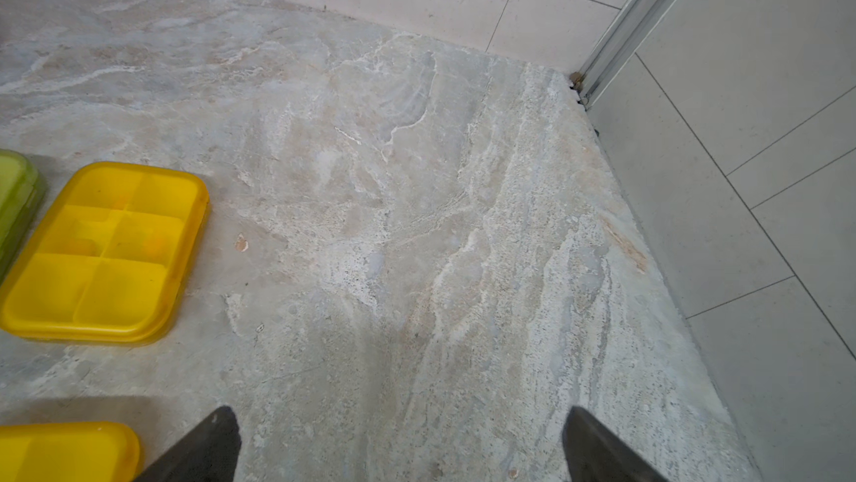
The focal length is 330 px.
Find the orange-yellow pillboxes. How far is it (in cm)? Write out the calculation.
Location: (103, 253)
Endpoints: (74, 341), (132, 164)
Span in pixels = √((132 - 74)² + (341 - 164)²) = 186 px
True span ≈ 9.8 cm
Distance = focal length × true span / span in pixels = 330 × 9.8 / 186 = 17.4 cm
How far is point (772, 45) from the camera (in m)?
0.281
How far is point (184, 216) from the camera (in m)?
0.196
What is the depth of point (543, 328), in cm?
24.0
